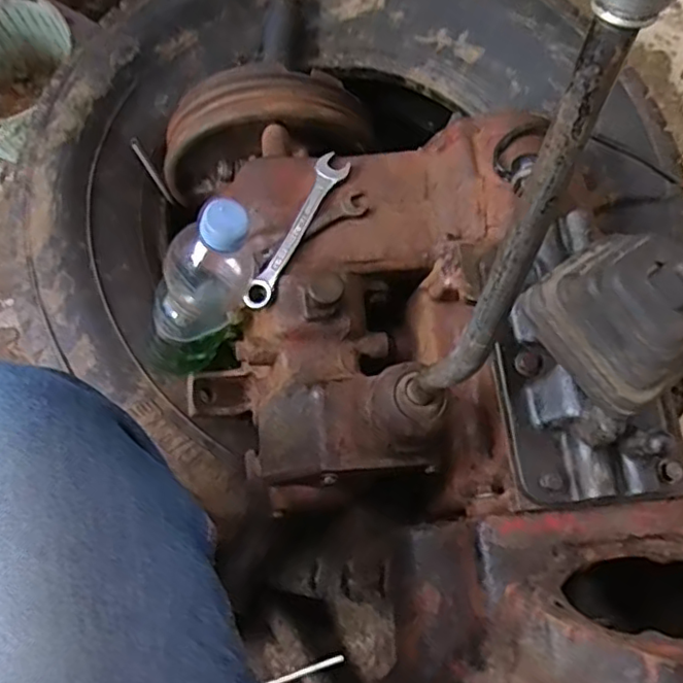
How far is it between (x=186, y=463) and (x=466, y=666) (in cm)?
30.7

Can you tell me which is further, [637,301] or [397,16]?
[397,16]

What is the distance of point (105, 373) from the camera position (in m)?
0.60

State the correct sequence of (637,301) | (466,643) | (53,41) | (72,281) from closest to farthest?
(637,301) < (466,643) < (72,281) < (53,41)

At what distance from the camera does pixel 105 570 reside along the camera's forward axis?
280 mm

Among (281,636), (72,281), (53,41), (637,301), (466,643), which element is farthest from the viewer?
(53,41)

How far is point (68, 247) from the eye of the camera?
2.041 feet

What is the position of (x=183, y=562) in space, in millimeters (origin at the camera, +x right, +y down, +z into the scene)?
(-79, 111, 323)

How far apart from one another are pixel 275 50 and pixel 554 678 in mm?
624

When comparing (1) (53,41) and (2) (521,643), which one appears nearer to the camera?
(2) (521,643)

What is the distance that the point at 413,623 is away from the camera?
0.45 m

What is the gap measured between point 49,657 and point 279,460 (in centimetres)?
23.6

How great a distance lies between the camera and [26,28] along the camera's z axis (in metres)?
0.76

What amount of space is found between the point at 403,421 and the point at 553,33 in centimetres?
45.4

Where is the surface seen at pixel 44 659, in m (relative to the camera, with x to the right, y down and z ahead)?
(-0.120, 0.129, 0.259)

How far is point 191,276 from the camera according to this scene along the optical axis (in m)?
0.46

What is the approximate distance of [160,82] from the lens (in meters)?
0.68

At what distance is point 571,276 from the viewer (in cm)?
41.5

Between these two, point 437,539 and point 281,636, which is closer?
point 437,539

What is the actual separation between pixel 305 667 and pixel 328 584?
16.2 cm

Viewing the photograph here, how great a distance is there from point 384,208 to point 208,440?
10.70 inches

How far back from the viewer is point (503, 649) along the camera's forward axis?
40.8 cm

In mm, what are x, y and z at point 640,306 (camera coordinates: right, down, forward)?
(178, -21, 384)
